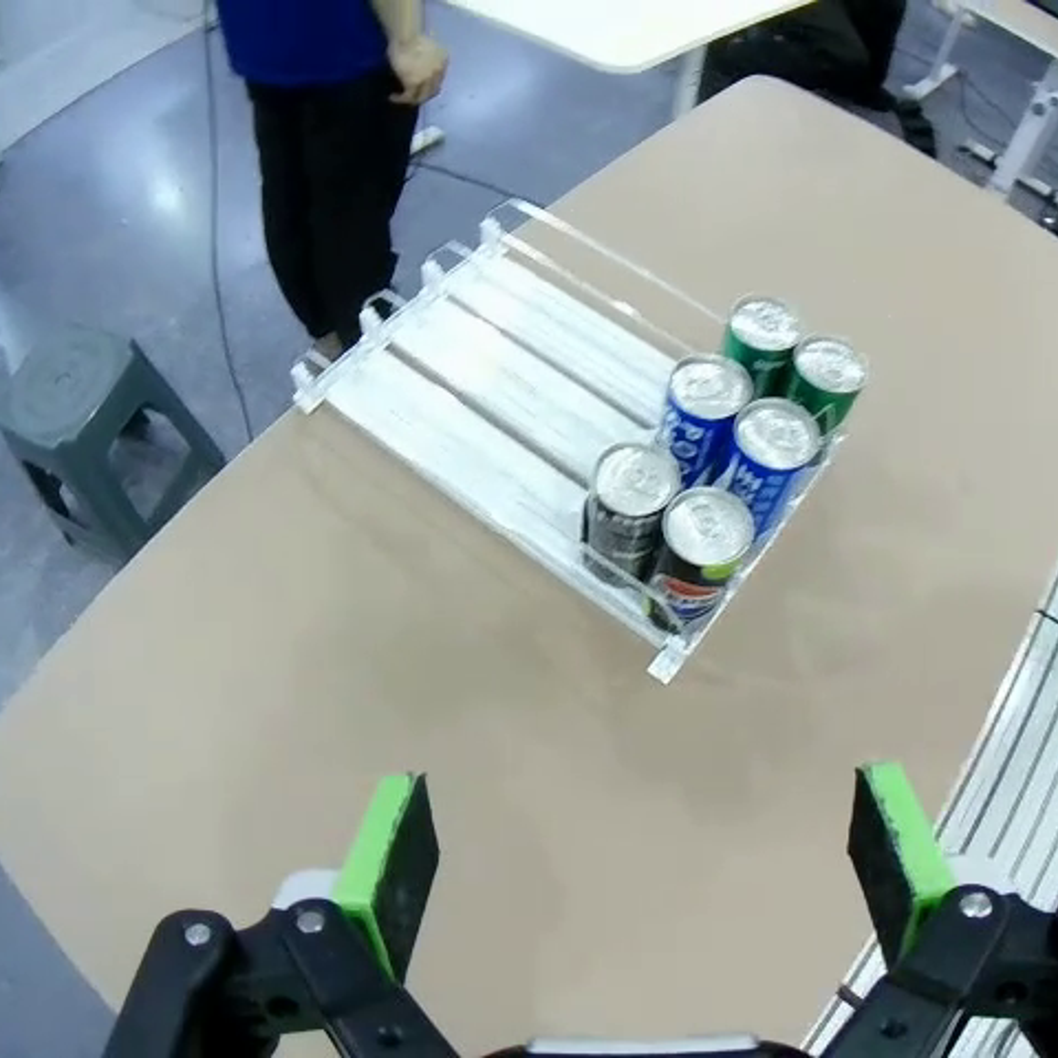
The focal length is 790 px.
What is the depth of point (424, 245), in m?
1.970
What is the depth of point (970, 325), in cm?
75.4
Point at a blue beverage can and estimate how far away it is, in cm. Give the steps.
Location: (708, 391)
Opposite edges: (666, 407), (729, 432)
Size in the image = √((729 − 666)² + (432 − 407)²) = 68 px
Real size ≈ 4.2 cm
Depth = focal length × real size / size in the image = 790 × 4.2 / 68 = 48.8 cm
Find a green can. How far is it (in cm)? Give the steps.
Location: (761, 336)
Opposite edges: (726, 338), (793, 355)
Size in the image = √((793 − 726)² + (355 − 338)²) = 69 px
Real size ≈ 4.6 cm
Depth = focal length × real size / size in the image = 790 × 4.6 / 69 = 52.7 cm
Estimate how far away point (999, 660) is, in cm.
58.5
